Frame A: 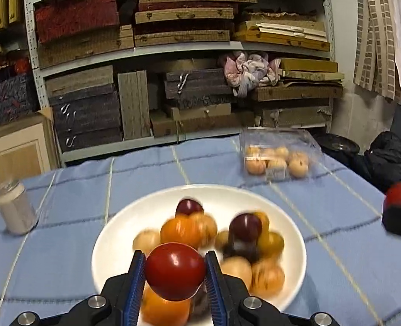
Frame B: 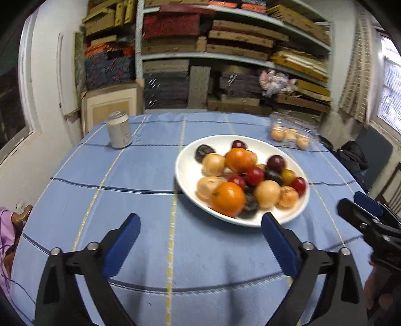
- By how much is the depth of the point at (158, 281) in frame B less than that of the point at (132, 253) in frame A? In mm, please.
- 136 millimeters
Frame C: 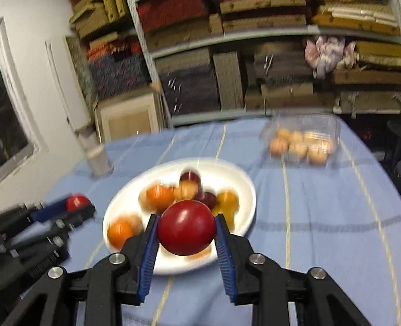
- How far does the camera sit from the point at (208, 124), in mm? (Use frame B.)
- 518 millimeters
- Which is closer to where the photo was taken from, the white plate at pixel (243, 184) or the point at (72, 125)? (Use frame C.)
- the white plate at pixel (243, 184)
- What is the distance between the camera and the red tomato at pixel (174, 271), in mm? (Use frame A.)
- 99 millimeters
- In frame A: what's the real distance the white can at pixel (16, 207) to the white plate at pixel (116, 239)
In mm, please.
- 203 millimeters
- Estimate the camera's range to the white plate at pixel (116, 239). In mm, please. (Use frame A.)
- 291 millimeters
